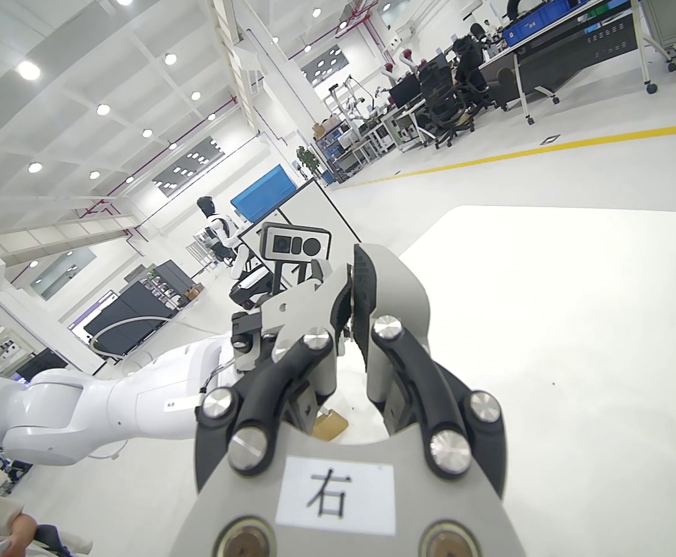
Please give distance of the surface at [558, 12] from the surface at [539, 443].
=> 3.34 m.
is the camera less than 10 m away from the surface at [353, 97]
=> Yes.
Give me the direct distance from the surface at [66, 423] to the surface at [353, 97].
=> 7.09 m.
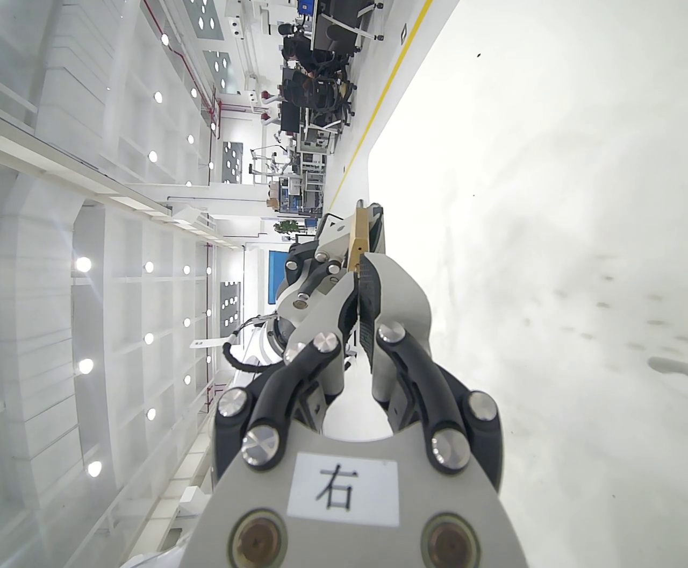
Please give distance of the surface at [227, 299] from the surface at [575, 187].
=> 6.88 m.
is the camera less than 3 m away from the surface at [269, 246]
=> No.
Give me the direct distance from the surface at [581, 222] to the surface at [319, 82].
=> 5.07 m.
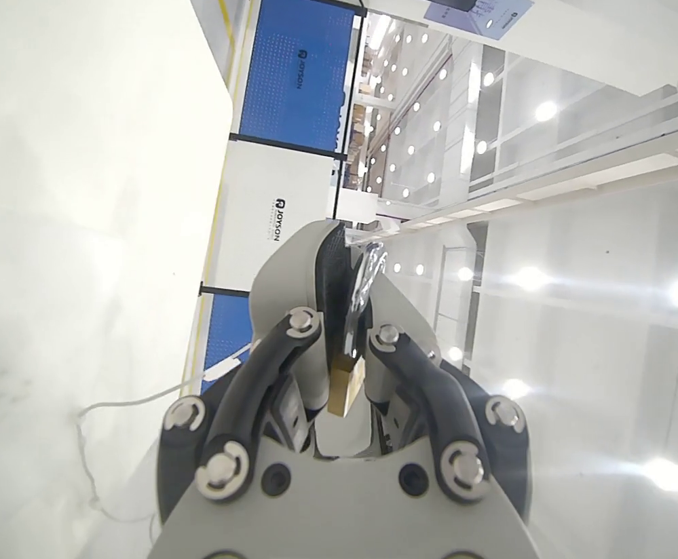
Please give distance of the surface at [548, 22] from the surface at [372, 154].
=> 5.74 m.
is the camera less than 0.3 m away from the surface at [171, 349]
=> No.
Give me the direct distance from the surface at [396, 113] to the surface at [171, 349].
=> 8.79 m.
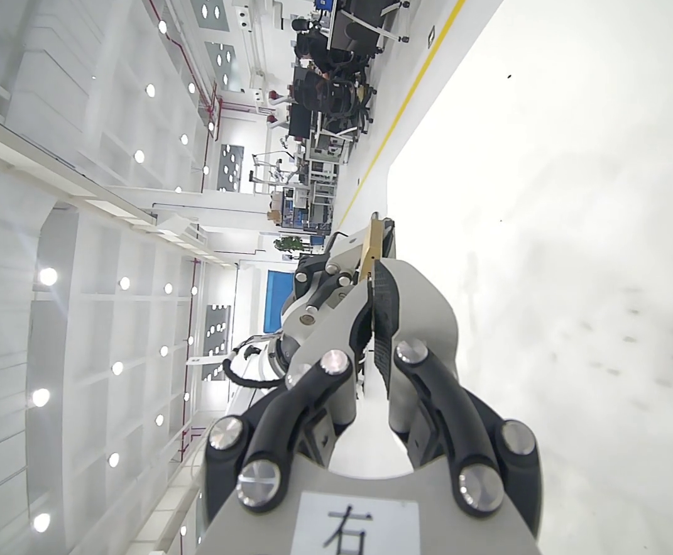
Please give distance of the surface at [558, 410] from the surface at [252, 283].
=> 7.32 m.
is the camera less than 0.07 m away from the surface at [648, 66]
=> No.
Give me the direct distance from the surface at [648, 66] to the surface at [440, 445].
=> 0.27 m.
